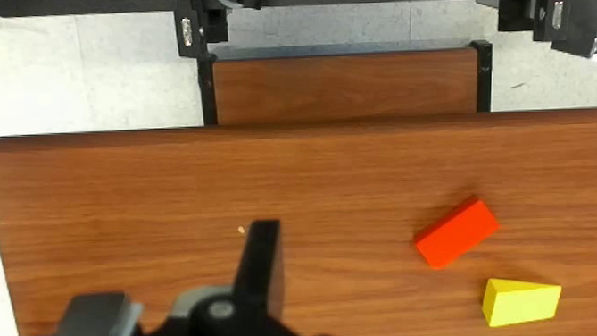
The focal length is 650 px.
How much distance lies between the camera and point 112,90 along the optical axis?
131.0 cm

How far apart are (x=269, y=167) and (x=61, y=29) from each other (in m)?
0.924

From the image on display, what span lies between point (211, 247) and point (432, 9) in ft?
2.709

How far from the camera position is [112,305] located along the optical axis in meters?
0.115

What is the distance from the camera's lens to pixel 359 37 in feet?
4.001

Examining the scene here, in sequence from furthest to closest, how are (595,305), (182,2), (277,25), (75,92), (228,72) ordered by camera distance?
(75,92) > (277,25) > (228,72) > (595,305) > (182,2)

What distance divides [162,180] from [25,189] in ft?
0.338

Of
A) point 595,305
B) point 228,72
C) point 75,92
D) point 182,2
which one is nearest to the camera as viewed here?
point 182,2

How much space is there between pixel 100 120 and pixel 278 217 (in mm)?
915

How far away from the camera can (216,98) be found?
3.779ft

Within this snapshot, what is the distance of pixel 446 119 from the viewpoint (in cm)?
48.9

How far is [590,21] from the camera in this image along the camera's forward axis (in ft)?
1.542

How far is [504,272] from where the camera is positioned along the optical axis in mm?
517

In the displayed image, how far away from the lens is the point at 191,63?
1.283 m

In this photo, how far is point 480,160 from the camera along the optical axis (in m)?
0.487

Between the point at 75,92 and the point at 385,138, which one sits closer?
the point at 385,138

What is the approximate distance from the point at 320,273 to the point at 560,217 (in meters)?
0.195

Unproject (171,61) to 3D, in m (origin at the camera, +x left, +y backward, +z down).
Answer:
(0.242, -1.284, -0.206)

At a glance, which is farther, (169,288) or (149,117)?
(149,117)

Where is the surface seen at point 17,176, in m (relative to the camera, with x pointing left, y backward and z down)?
(0.208, -0.506, 0.006)

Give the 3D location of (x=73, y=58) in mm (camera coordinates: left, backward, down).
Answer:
(428, -1292, -210)

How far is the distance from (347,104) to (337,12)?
19.1 centimetres

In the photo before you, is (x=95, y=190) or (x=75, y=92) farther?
(x=75, y=92)
